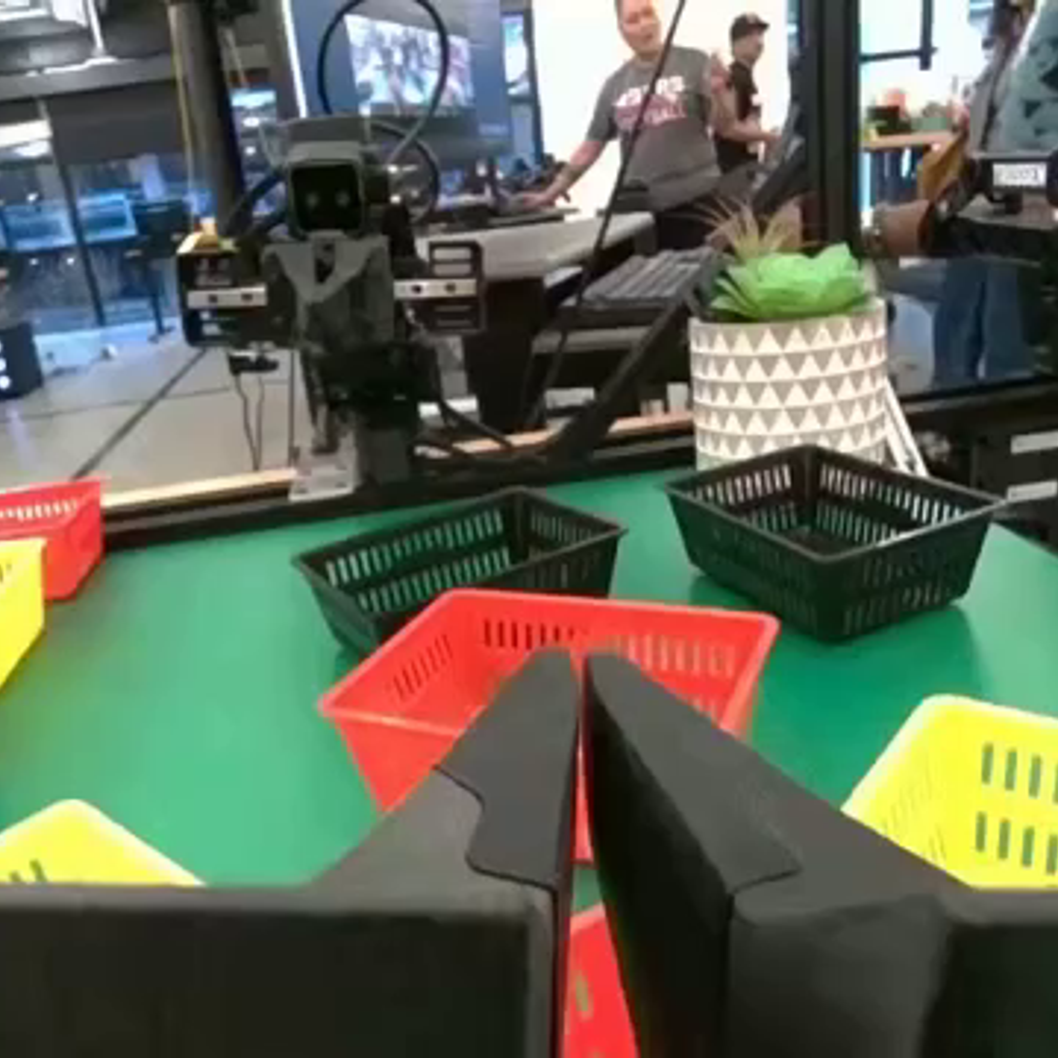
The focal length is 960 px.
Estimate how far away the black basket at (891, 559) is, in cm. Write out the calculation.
Real span ≈ 15.9 cm
Edges: (670, 501), (967, 585)
Apparent span = sqrt((967 - 670)^2 + (585 - 501)^2) = 309 px
Distance = focal length * real span / apparent span = 960 * 15.9 / 309 = 49.4 cm
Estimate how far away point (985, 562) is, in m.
0.526
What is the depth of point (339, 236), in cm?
56.4
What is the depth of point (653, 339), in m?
0.743
